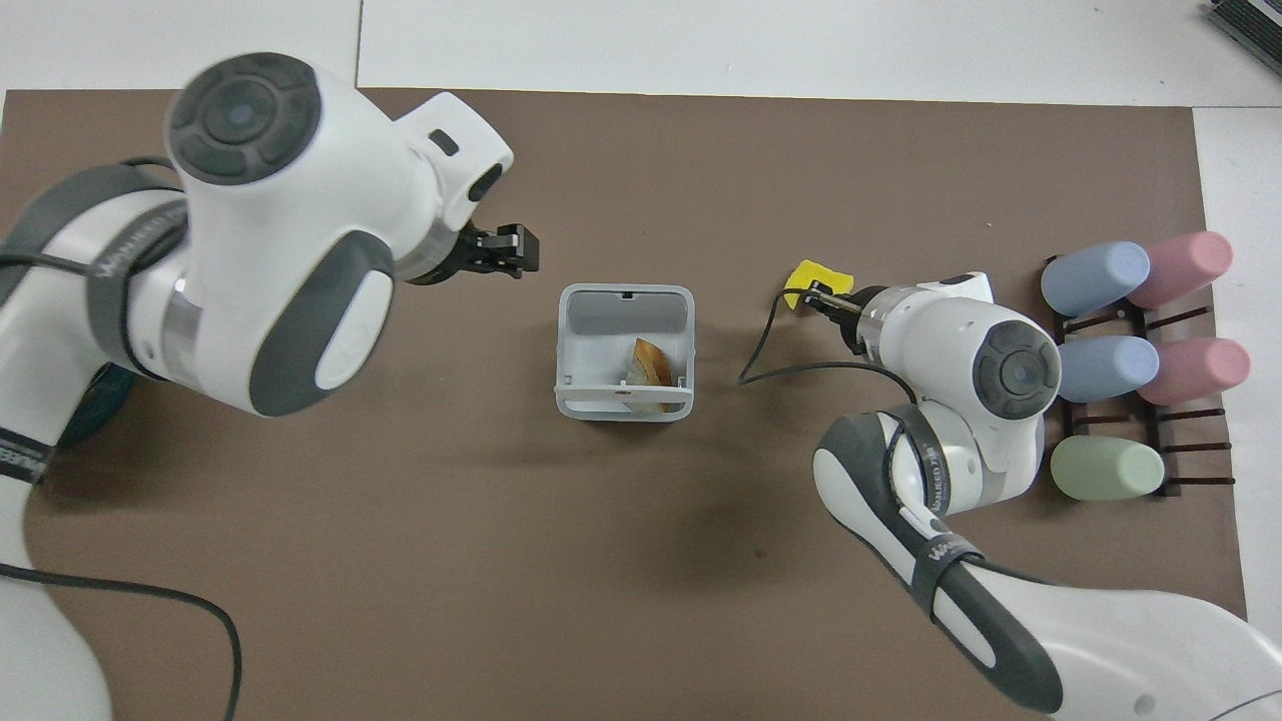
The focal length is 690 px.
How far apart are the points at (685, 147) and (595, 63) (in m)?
0.171
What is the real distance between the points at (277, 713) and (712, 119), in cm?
91.8
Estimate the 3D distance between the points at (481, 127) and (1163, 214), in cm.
92.0
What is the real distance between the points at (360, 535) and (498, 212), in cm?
44.4
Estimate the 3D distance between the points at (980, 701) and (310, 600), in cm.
81.3
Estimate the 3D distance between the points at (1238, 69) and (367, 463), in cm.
128.1
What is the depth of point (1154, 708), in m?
0.374
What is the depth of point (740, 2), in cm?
96.1
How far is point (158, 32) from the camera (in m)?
0.941
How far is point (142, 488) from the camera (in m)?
0.849
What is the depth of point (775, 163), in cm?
92.5
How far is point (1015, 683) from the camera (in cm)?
42.7
